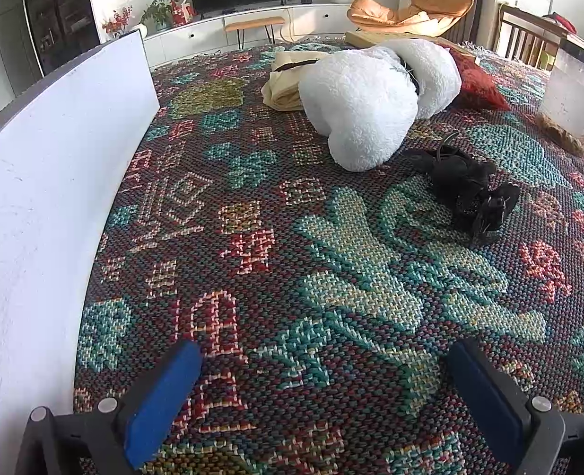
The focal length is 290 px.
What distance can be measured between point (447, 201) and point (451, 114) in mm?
136

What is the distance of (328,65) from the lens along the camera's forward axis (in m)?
0.14

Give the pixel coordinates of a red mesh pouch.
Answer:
(479,81)

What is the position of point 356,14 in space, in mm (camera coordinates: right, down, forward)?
(379, -1501, 1498)

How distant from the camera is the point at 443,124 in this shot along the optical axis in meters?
0.21

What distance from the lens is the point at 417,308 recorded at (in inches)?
4.52

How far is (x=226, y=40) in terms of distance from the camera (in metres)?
2.12

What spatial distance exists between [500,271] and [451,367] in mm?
64

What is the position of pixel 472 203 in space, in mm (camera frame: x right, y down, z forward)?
(95, -19, 132)

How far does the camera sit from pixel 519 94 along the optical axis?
0.899 feet

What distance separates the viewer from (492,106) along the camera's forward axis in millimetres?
220

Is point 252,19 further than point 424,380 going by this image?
Yes

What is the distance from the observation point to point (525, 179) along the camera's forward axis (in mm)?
165

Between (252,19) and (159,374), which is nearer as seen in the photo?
(159,374)

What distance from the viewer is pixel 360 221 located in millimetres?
148

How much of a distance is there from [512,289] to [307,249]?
0.11 m

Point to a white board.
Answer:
(35,197)

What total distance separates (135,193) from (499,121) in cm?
32.7

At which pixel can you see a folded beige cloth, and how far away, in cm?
(287, 79), 22.0 cm

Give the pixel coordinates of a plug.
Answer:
(469, 188)

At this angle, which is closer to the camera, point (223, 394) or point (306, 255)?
point (223, 394)
